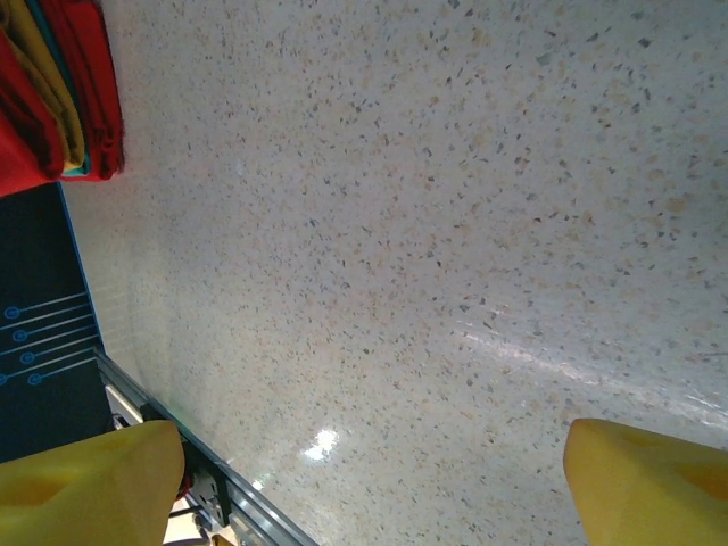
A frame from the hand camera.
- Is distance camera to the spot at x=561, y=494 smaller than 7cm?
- No
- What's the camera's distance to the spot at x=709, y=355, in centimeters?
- About 12.8cm
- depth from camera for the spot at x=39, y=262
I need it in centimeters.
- About 63.7cm
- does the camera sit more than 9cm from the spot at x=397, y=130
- Yes
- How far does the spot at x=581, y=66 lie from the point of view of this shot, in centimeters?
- About 13.1cm
